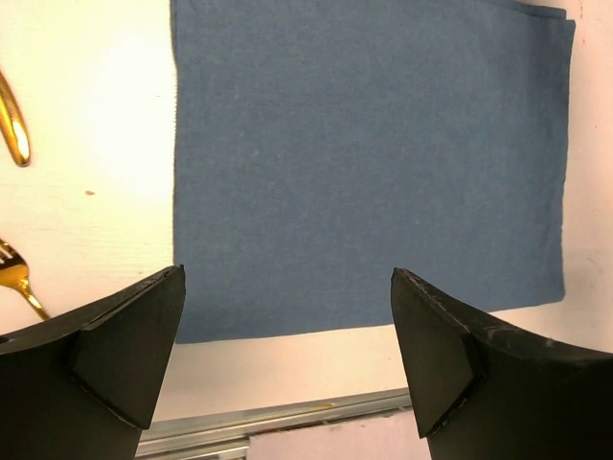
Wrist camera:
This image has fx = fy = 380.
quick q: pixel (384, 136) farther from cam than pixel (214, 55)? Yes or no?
yes

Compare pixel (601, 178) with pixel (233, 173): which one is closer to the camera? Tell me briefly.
That's pixel (233, 173).

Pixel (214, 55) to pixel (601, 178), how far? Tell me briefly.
52.7 cm or so.

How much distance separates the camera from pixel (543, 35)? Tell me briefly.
The camera is 45.9 cm from pixel (543, 35).

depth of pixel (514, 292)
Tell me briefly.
Looks like 46.7 cm.

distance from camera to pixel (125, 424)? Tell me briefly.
Around 10.2 cm.

